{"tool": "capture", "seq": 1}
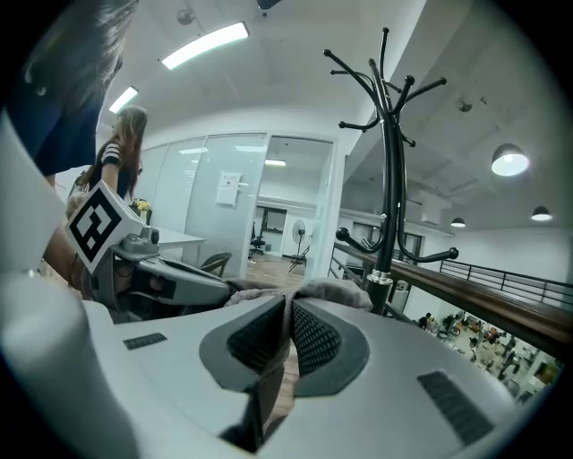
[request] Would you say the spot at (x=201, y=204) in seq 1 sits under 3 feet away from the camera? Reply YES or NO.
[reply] NO.
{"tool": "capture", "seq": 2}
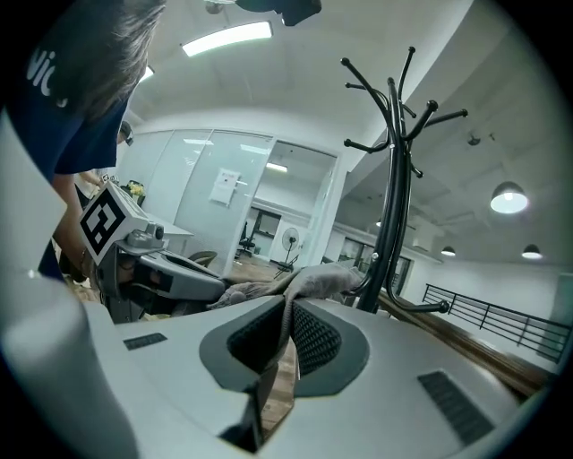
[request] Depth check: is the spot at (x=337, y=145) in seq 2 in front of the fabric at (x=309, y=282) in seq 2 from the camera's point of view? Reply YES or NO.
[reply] NO.
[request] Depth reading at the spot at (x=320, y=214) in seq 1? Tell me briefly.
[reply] Close to 6.2 feet.
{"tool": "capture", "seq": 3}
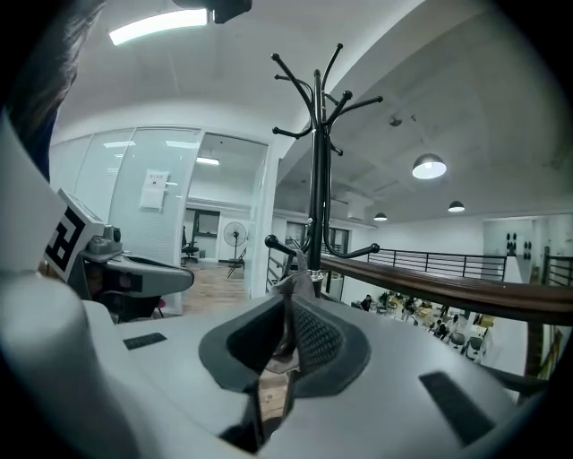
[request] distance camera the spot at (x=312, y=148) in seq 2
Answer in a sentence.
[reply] It's 5.4 feet away.
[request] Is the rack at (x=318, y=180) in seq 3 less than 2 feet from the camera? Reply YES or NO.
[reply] YES.
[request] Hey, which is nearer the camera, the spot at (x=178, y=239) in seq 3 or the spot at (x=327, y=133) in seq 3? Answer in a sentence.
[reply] That would be the spot at (x=327, y=133) in seq 3.
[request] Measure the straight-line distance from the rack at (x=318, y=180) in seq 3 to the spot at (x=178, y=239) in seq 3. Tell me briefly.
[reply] Somewhere around 5.4 feet.
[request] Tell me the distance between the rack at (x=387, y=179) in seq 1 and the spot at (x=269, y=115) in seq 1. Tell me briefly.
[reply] Looks like 7.2 feet.
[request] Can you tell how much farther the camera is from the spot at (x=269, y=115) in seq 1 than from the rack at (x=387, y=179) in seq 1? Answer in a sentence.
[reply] That's about 4.7 feet.
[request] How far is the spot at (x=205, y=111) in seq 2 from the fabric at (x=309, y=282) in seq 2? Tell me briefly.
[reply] Just about 10.7 feet.
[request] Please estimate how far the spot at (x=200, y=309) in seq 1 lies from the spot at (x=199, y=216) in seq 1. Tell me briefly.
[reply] Roughly 6.8 feet in a straight line.
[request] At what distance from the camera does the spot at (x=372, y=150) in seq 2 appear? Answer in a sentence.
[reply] The spot at (x=372, y=150) in seq 2 sits about 0.9 feet away.
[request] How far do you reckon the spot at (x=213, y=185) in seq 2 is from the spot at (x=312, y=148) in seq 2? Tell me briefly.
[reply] Straight line: 4.7 feet.
